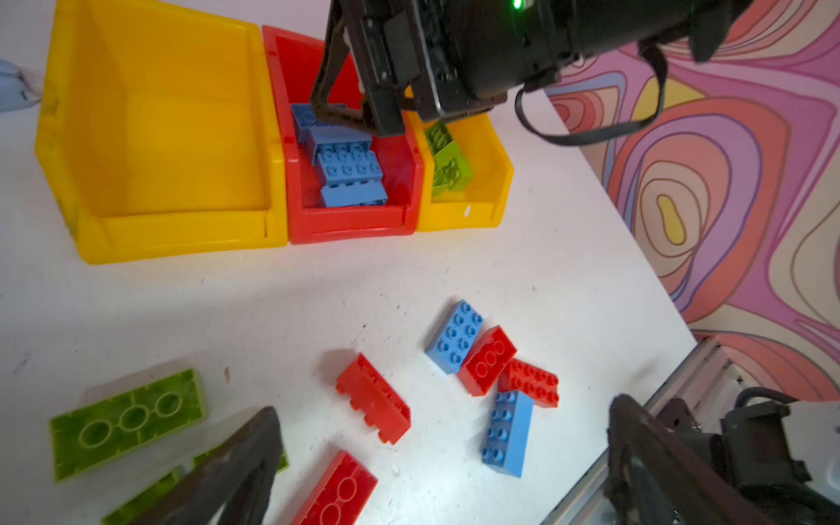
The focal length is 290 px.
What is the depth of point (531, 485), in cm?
28.3
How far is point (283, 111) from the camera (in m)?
0.232
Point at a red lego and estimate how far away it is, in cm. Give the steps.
Pixel: (374, 398)
Edge pixels: (346, 368), (404, 433)
Apparent size = √((404 - 346)² + (433 - 368)²) = 87 px
True size ≈ 6.3 cm
Depth = focal length × true size / apparent size = 290 × 6.3 / 87 = 21.0 cm
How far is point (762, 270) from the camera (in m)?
0.480
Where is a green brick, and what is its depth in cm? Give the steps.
Pixel: (106, 429)
Edge pixels: (113, 397), (134, 448)
Apparent size = √((134 - 113)² + (448 - 397)²) = 55 px
True size ≈ 3.1 cm
Depth = focal length × true size / apparent size = 290 × 3.1 / 55 = 16.3 cm
